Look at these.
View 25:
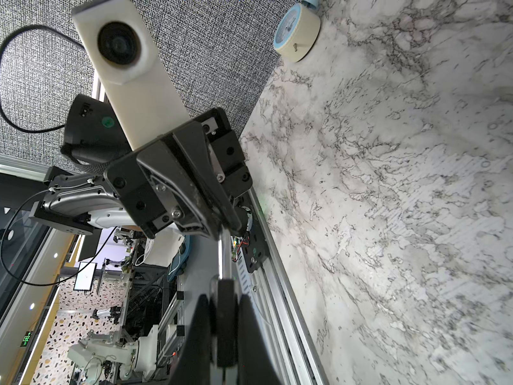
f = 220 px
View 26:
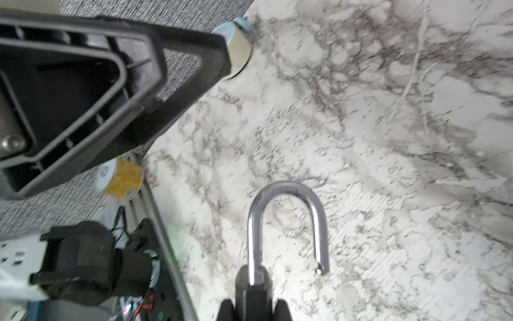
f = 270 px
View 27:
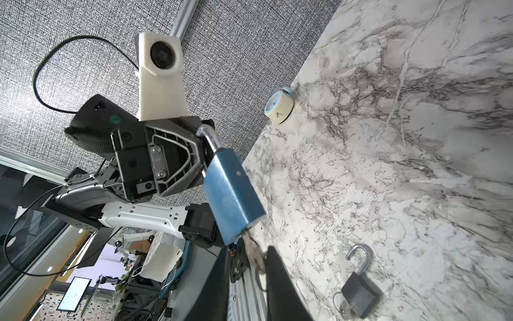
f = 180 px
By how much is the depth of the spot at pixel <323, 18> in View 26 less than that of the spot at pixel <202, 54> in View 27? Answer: 8 in
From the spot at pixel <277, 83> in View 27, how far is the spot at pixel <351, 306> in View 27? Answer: About 25 in
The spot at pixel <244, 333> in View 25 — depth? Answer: About 3 in
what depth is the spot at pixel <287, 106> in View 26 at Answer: About 15 in
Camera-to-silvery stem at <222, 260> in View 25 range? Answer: About 4 in
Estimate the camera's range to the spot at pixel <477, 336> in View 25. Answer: About 8 in
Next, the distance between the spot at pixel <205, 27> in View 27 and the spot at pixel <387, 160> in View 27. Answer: About 24 in
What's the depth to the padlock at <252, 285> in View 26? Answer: About 3 in
